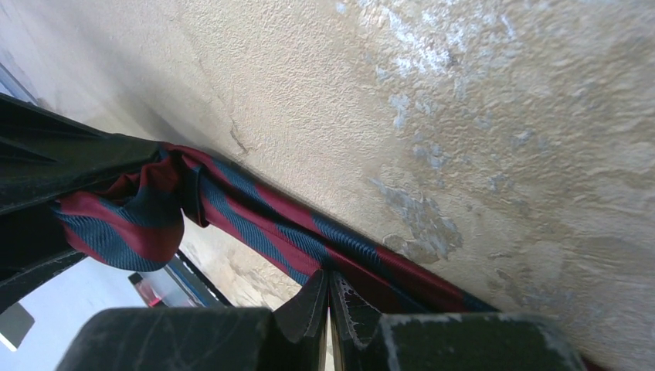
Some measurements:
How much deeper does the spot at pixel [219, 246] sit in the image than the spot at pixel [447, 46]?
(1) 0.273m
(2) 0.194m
2

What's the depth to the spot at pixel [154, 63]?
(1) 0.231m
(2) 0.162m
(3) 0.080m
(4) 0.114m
2

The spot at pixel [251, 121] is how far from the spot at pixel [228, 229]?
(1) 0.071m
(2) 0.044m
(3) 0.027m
1

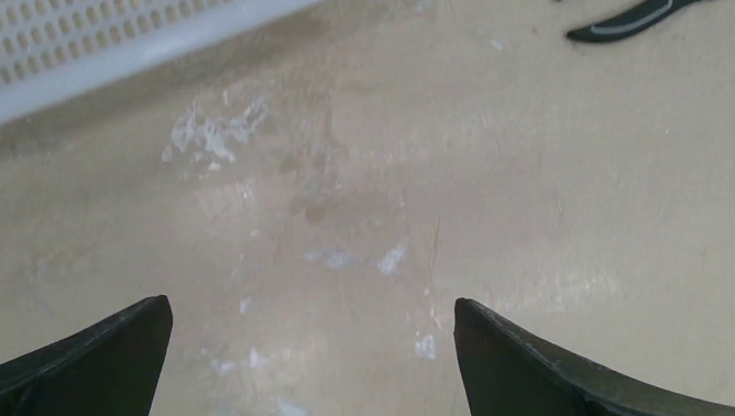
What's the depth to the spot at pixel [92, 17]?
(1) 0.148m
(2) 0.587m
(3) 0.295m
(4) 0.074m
3

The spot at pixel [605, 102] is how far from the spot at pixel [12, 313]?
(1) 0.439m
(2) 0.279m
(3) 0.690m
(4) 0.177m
1

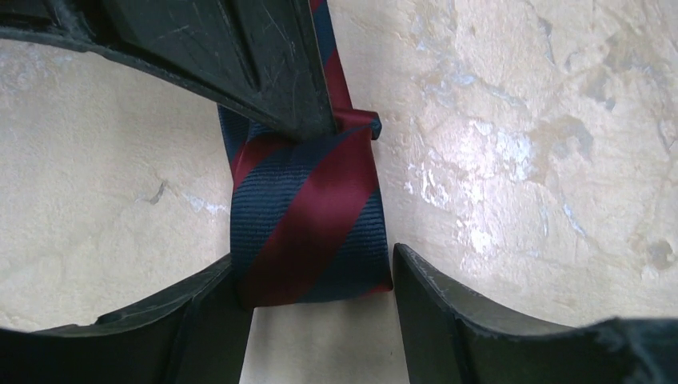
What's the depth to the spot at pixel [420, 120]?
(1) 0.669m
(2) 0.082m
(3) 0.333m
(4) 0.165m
4

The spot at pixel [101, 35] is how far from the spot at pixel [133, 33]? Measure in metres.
0.008m

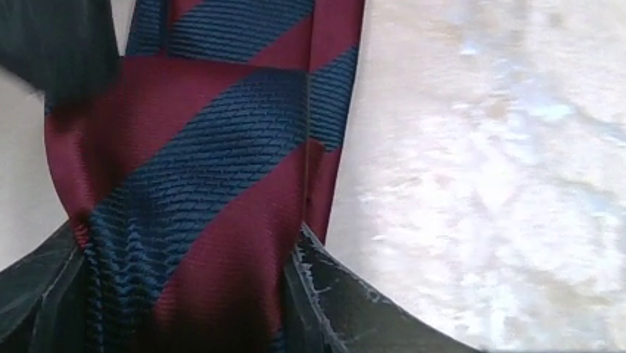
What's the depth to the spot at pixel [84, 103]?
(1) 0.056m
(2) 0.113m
2

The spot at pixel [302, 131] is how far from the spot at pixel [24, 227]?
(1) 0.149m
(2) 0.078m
2

